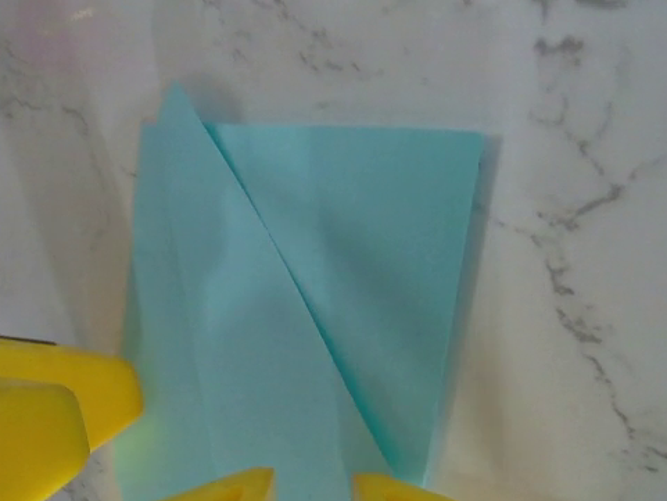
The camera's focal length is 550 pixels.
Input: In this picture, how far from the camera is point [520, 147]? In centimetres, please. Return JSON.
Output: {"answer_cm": 8.5}
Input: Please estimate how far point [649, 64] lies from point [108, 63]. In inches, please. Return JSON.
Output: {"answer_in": 5.4}
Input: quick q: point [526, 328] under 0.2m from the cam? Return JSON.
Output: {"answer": true}
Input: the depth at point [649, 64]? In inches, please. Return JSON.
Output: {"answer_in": 2.9}
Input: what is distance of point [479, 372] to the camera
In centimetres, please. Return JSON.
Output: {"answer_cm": 8.8}
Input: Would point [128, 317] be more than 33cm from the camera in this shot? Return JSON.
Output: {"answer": false}
